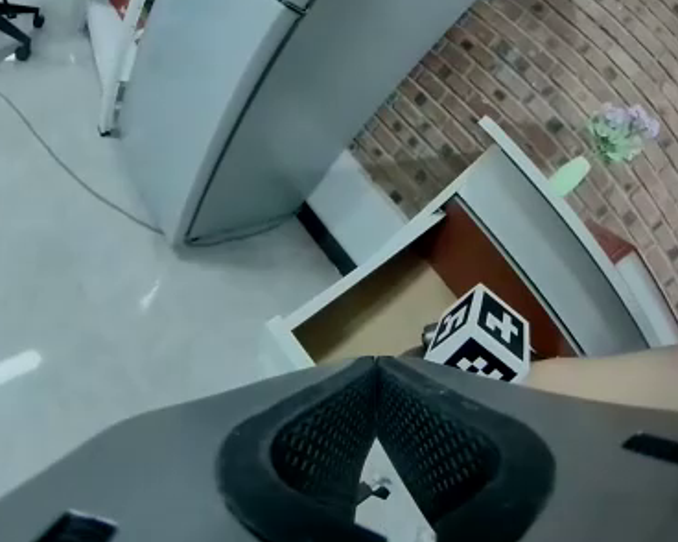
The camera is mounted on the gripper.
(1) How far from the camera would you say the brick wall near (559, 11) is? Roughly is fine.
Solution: 46 centimetres
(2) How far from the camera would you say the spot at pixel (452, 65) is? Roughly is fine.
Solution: 70 centimetres
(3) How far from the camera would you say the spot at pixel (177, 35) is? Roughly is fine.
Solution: 47 centimetres
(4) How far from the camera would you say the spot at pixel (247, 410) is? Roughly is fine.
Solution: 7 centimetres
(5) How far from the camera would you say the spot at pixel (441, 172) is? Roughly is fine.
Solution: 86 centimetres
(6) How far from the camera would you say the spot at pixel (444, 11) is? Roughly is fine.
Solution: 52 centimetres
